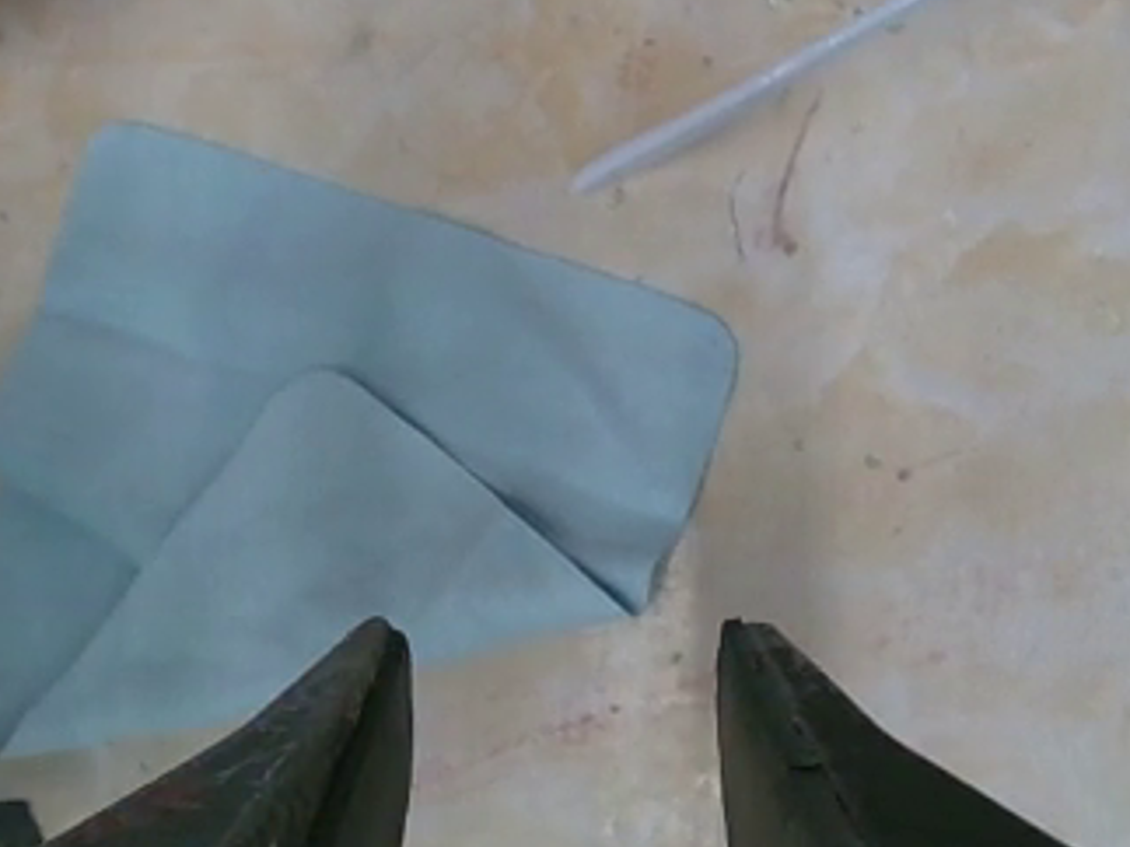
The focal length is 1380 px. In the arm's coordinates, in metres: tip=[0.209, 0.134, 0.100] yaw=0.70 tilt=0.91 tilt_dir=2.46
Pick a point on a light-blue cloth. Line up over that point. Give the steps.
Light-blue cloth: at (299, 411)
Where the gripper would land: (706, 582)
Offset right in the image ≈ -0.076 m
Offset up in the image ≈ 0.030 m
Image right, in the arm's axes = (cos(yaw), sin(yaw)) = (cos(0.70), sin(0.70)) = (0.765, 0.644)
Image up, in the arm's axes = (-sin(yaw), cos(yaw)) = (-0.644, 0.765)
Move = offset right × image right + offset up × image up = -0.076 × (0.765, 0.644) + 0.030 × (-0.644, 0.765) = (-0.077, -0.026) m
New position = tip + move = (0.209, 0.134) + (-0.077, -0.026) = (0.132, 0.108) m
Distance to move = √((-0.077)² + (-0.026)²) = 0.081 m
Lined up already (within 0.02 m)? 0.081 ≥ 0.02, so no
